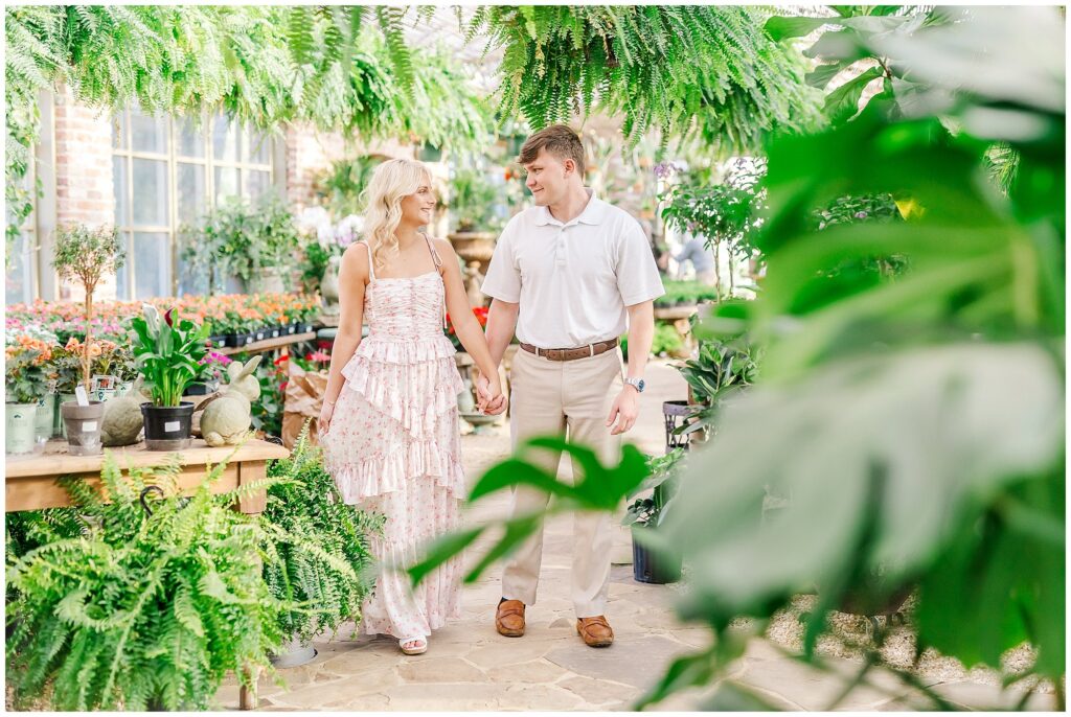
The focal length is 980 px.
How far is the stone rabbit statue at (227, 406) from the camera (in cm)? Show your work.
Edge pixels: (241, 361), (218, 446)
Real size ≈ 24.7 cm
Apparent size = √((241 - 218)² + (446 - 361)²) = 88 px
Depth = focal length · real size / apparent size = 980 · 24.7 / 88 = 275.1 cm
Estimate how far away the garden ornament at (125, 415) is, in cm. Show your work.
Edge pixels: (140, 374), (125, 446)
Real size ≈ 20.7 cm
Apparent size = √((140 - 125)² + (446 - 374)²) = 74 px
Depth = focal length · real size / apparent size = 980 · 20.7 / 74 = 274.1 cm
